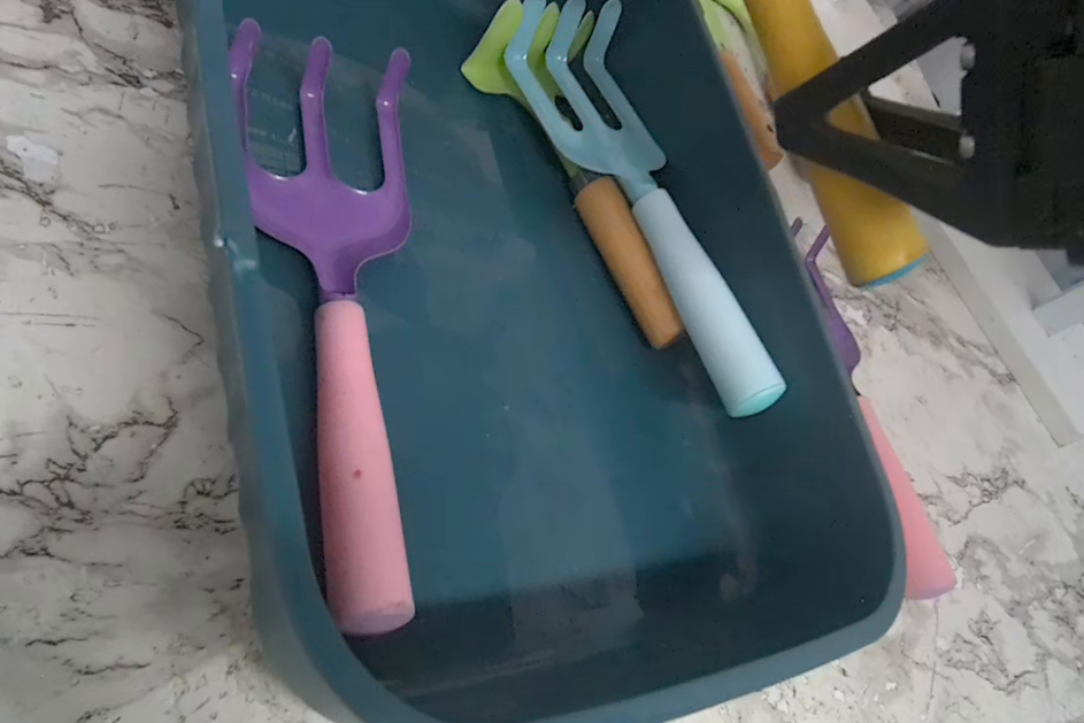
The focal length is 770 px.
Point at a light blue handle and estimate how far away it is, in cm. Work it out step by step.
Position in the image: (742, 369)
Opposite edges: (653, 191), (762, 409)
Span in pixels = √((762 - 653)² + (409 - 191)²) = 244 px
Physical span ≈ 10.3 cm
Depth = focal length · physical span / span in pixels = 770 · 10.3 / 244 = 32.5 cm
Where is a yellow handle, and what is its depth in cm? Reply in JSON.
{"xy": [871, 212], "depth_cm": 22.1}
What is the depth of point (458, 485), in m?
0.276
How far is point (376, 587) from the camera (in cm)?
22.1
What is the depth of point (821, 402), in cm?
31.8
